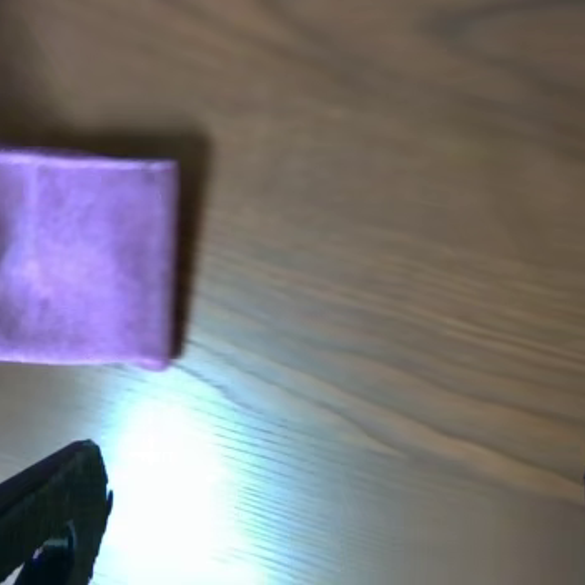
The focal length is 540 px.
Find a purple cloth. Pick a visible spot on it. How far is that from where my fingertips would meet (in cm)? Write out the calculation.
Where the fingertips would meet: pixel (334, 481), depth ≈ 9.5 cm
Purple cloth: pixel (35, 241), depth ≈ 29.3 cm
Forward = object depth - fingertip depth = 29.3 - 9.5 = 19.8 cm
Right of the fingertips ≈ -16.4 cm
Down from the fingertips ≈ -5.8 cm
Distance = sqrt(forward^2 + right^2 + down^2) = sqrt(19.8^2 + (-16.4)^2 + (-5.8)^2) = 26.4 cm
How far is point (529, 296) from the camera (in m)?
0.31
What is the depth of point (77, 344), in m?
0.30
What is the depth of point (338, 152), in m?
0.32
